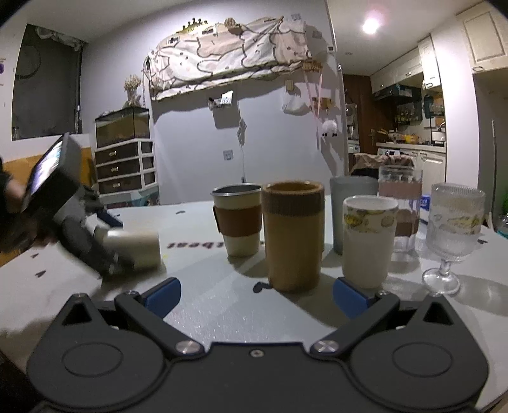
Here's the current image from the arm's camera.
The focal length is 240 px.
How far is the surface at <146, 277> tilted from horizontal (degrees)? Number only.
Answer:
0
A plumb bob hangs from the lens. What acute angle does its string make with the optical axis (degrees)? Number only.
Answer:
75
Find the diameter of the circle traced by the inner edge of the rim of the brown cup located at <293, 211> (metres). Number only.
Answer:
0.062
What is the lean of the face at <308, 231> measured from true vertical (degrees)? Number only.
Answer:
2
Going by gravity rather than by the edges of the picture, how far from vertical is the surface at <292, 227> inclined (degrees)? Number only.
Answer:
2
